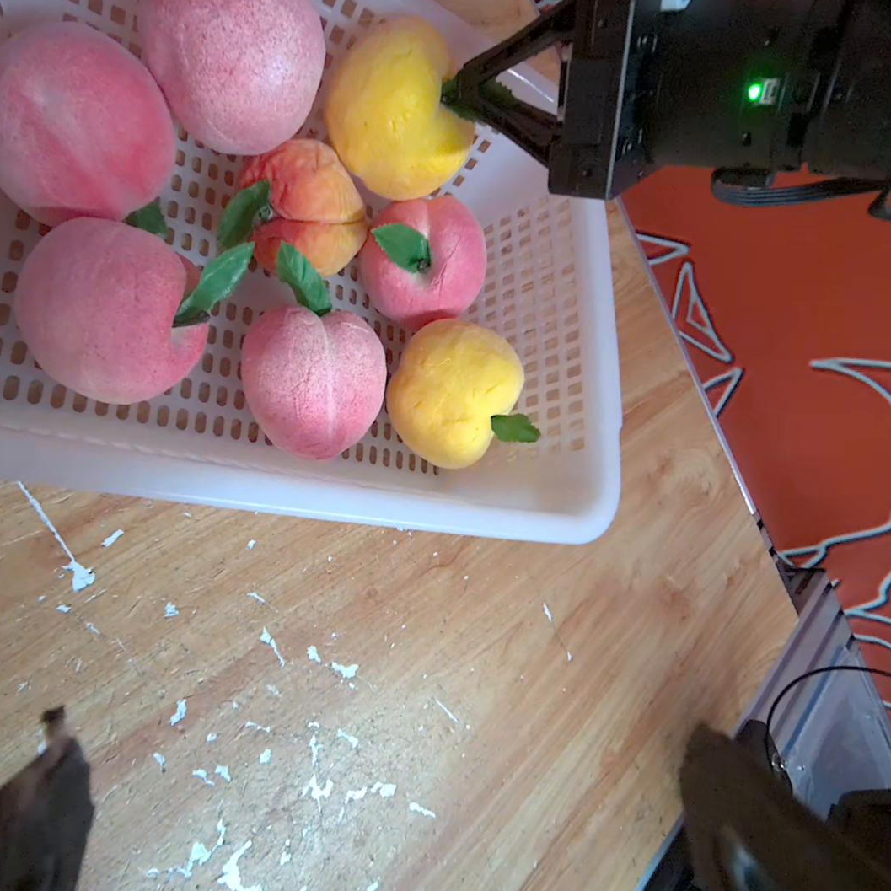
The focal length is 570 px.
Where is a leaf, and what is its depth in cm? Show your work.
Pixel: (221, 276)
Edge pixels: (175, 326), (250, 244)
Span in pixels = sqrt((250 - 175)^2 + (326 - 244)^2) = 111 px
Physical span: about 4.8 cm
Depth = focal length * physical span / span in pixels = 570 * 4.8 / 111 = 24.6 cm
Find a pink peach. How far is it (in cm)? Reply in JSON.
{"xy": [418, 297], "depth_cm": 32.3}
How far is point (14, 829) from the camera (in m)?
0.075
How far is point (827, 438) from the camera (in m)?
0.560
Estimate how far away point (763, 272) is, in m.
0.553
